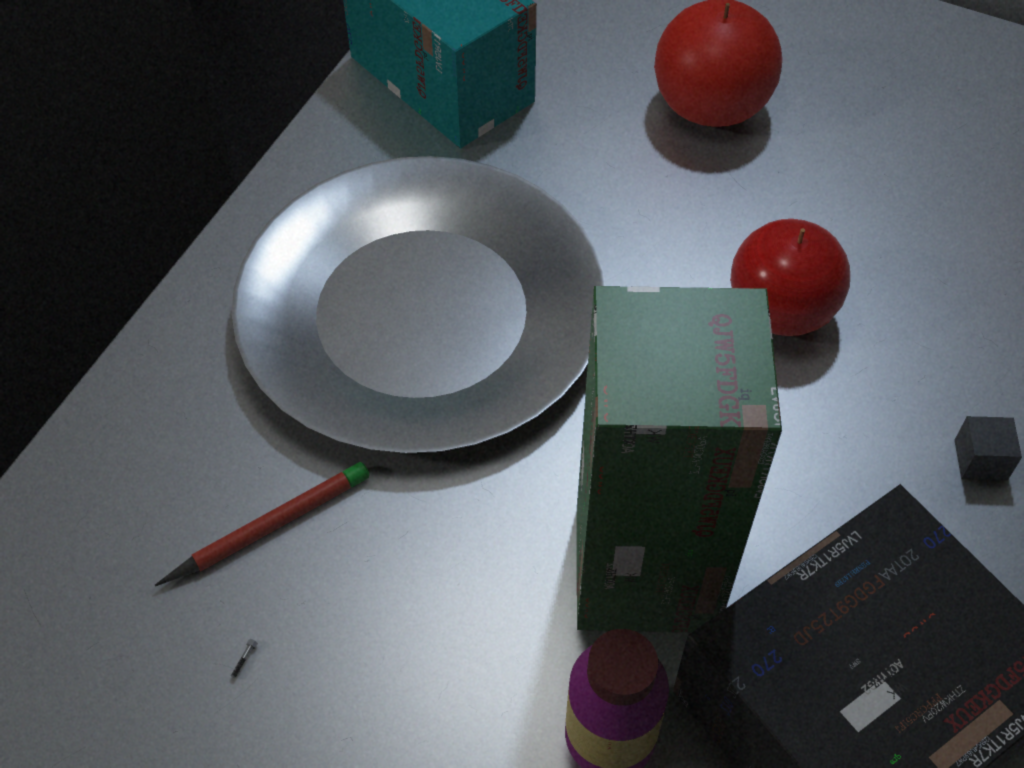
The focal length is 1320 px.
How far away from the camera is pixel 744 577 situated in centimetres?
68.8

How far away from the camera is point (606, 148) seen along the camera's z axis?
860 mm

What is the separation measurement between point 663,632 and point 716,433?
19.1cm

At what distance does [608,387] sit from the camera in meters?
0.520

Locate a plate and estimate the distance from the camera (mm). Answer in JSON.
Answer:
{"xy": [417, 304], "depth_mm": 784}

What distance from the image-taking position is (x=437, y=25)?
0.803 metres

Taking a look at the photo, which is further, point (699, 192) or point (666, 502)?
point (699, 192)

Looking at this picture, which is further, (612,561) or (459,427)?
(459,427)

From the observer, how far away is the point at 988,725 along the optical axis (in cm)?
57.2

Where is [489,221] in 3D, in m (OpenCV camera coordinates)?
(-0.014, -0.100, 0.813)

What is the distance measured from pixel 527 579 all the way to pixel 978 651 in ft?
0.734

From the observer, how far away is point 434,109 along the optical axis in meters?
0.856

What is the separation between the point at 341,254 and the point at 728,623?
344mm

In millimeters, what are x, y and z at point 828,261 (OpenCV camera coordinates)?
(176, -68, 732)

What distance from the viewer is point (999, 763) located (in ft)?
1.975

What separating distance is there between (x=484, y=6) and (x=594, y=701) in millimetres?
445

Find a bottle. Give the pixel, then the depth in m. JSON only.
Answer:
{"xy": [616, 702], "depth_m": 0.566}

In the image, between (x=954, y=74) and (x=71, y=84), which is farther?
(x=71, y=84)

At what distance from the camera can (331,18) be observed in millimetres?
1966
